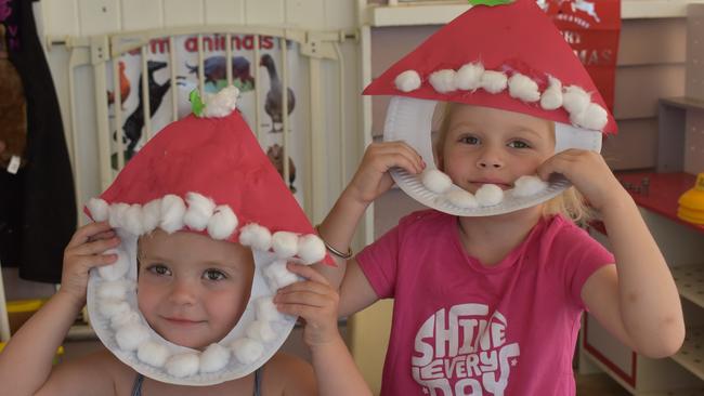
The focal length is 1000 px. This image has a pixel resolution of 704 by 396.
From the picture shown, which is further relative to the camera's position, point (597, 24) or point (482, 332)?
point (597, 24)

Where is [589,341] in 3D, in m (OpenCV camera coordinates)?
(0.67, 0.41, 2.84)

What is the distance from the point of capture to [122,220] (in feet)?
3.82

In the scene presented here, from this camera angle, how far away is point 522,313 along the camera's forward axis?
52.2 inches

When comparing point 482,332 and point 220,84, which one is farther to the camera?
point 220,84

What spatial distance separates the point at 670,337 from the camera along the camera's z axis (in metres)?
1.20

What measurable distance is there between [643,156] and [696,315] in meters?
0.56

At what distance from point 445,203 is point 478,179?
0.20 feet

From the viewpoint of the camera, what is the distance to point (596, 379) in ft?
9.53

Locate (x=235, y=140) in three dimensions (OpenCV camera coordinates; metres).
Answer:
(-0.14, -0.07, 1.19)

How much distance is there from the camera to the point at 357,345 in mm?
1712

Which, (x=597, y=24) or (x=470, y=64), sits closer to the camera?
(x=470, y=64)

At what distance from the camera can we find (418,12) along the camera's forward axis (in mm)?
2631

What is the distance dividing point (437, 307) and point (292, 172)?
147cm

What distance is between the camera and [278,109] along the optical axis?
274 centimetres

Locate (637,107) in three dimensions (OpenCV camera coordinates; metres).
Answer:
(0.84, -0.27, 2.94)

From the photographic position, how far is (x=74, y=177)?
8.84 ft

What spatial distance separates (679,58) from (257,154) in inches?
81.2

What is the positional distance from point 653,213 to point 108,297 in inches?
68.6

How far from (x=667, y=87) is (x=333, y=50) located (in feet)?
3.31

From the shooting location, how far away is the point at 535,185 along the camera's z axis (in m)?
1.25
